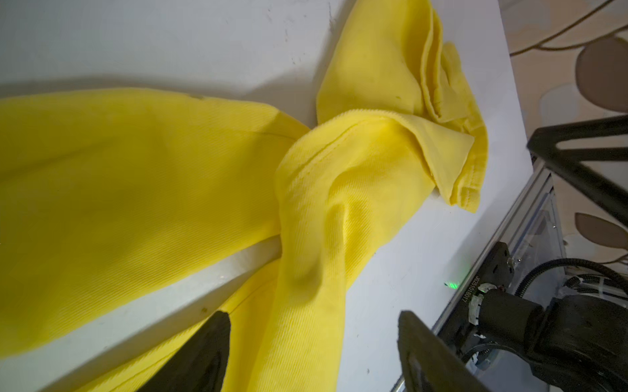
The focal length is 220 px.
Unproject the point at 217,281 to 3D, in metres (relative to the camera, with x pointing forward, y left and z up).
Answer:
(0.158, 0.068, -0.057)

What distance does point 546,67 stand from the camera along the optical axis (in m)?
0.36

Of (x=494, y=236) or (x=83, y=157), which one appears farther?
(x=494, y=236)

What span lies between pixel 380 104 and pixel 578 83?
0.40 m

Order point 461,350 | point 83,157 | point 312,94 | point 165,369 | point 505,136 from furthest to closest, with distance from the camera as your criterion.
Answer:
1. point 505,136
2. point 461,350
3. point 312,94
4. point 83,157
5. point 165,369

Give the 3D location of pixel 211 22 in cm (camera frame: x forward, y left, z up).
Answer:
(14.8, 6.8, 10.8)

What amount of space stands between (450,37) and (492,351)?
1.400ft

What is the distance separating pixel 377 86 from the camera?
18.2 cm

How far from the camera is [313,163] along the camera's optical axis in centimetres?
12.3

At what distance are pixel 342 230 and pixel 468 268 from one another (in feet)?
0.91

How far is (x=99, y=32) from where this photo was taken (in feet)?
0.41

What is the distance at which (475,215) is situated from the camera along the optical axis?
0.31m

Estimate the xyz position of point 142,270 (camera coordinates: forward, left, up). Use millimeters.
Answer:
(127, 98, -40)

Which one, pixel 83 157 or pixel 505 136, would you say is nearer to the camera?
pixel 83 157

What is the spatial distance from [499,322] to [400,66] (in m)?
0.30

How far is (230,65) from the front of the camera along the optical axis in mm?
155

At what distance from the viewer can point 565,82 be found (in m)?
0.35

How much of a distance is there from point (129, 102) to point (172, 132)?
2.2cm

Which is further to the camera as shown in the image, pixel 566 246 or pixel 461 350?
pixel 566 246

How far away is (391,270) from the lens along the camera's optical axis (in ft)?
0.79

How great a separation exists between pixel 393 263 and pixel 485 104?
24.8 cm

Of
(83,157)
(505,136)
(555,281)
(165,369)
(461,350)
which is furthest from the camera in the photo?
(555,281)

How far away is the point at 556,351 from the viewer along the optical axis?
220 millimetres
